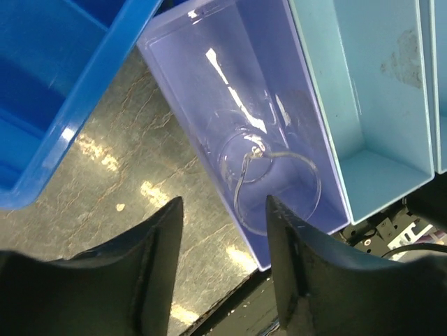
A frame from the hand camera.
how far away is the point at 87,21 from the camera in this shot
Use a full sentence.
The camera is separated from the point at 87,21 by 0.166 meters.
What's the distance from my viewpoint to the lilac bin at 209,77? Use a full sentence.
In camera coordinates, the lilac bin at 209,77 has a depth of 0.199 meters.
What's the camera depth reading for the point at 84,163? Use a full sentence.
The depth of the point at 84,163 is 0.202 meters.
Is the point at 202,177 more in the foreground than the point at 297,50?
no
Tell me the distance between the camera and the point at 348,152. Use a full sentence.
The range from the camera to the point at 348,152 is 0.256 meters.
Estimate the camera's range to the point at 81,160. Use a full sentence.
The camera sees the point at 81,160 at a depth of 0.200 meters.
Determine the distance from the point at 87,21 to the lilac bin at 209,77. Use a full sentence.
Taking depth into account, the point at 87,21 and the lilac bin at 209,77 are 0.084 meters apart.
